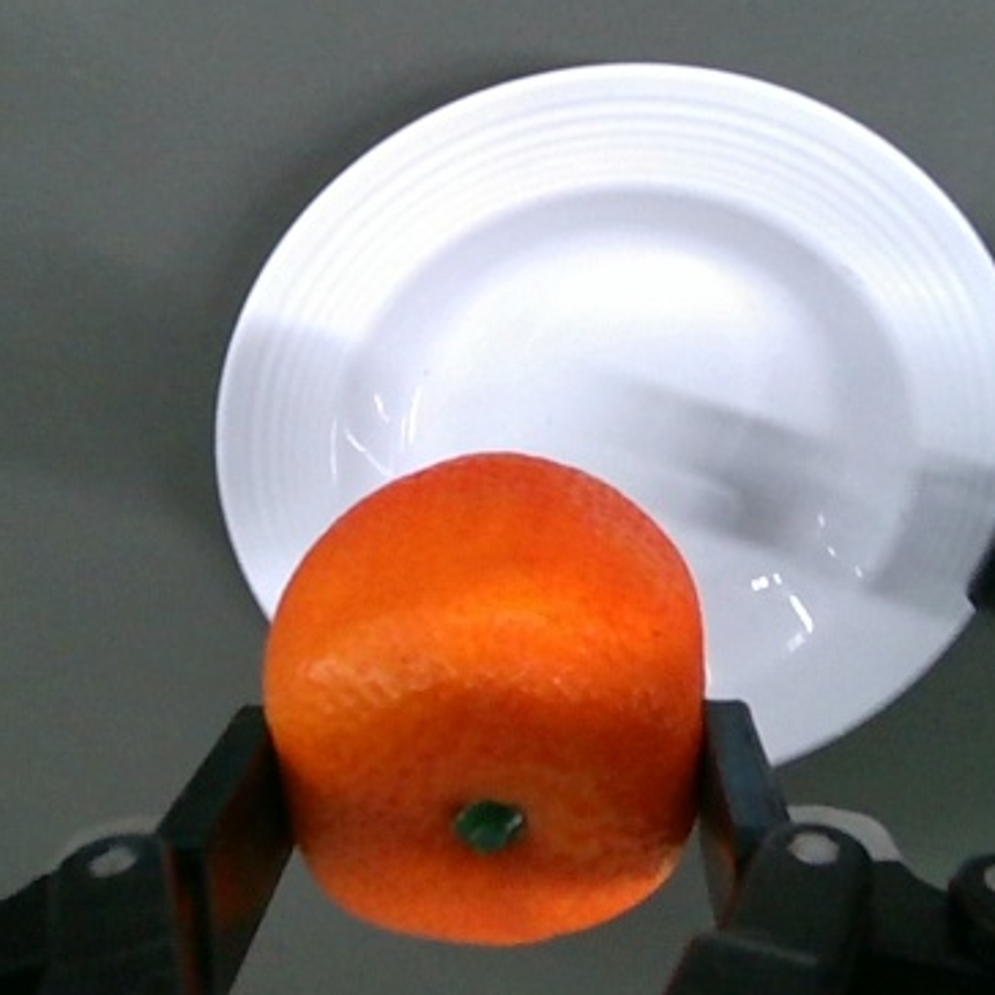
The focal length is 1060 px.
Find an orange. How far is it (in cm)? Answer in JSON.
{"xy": [485, 679], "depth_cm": 13.0}
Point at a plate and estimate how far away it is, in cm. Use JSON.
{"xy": [673, 282], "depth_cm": 29.3}
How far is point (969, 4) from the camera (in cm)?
27.6
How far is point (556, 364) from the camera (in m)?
0.301
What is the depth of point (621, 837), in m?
0.139
